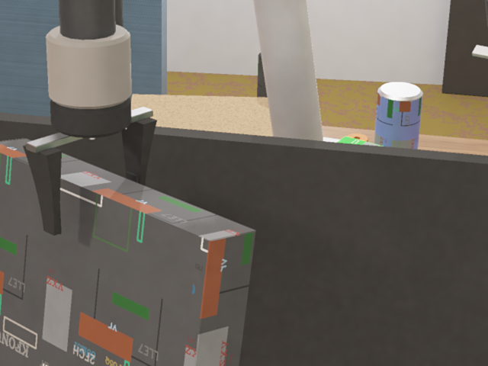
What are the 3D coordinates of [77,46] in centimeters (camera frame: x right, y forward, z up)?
(-13.0, 107.3, 10.7)

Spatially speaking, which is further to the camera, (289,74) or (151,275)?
(289,74)

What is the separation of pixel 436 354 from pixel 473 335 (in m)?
0.047

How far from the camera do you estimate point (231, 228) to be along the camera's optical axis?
1.085m

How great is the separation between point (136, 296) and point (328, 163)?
35.0cm

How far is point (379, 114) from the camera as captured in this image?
2028 millimetres

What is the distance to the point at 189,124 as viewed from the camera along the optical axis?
198.2 centimetres

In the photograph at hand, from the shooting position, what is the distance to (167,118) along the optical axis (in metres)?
2.000

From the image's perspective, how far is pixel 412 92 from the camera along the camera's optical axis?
2014 mm

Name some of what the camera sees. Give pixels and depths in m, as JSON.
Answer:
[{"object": "can", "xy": [398, 115], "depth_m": 2.007}]

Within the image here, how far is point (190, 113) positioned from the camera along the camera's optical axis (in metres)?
2.020

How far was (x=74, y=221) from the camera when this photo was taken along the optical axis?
1.159 metres

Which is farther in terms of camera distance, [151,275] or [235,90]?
[235,90]

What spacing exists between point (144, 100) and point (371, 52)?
8.445 feet

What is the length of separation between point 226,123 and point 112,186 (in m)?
0.839

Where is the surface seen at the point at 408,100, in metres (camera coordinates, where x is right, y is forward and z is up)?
(0.239, 1.998, 0.121)

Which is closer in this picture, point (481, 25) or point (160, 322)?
point (160, 322)

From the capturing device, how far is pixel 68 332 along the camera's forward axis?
1183 mm
